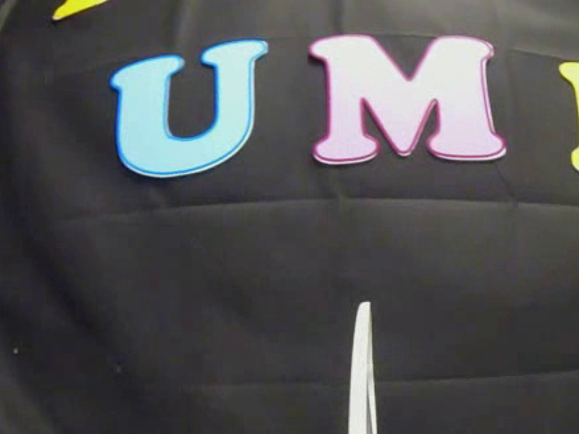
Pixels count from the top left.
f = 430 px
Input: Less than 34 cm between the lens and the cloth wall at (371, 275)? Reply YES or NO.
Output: NO
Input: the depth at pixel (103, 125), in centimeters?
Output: The camera is 88.9 cm from pixel (103, 125).
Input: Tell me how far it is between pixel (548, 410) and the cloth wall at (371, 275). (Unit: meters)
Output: 0.597 m or so.
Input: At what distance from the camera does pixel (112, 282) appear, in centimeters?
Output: About 88.7 cm.
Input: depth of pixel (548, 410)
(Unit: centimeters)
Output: It's about 77.8 cm away.
